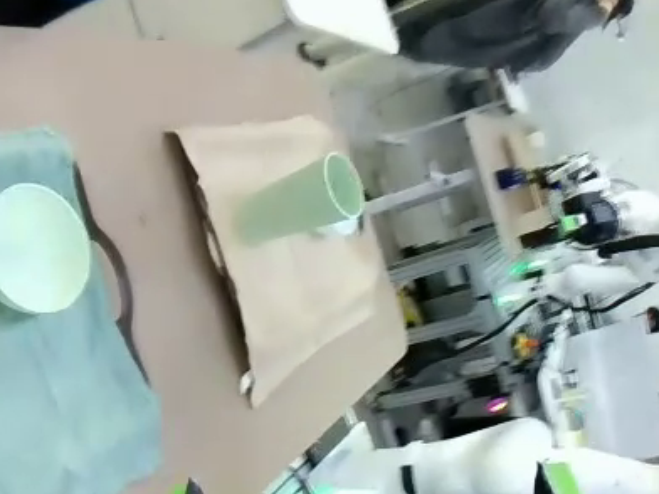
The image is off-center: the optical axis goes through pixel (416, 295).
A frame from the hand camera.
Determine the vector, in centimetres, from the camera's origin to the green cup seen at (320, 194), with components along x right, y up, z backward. (-11.9, 12.3, -72.7)
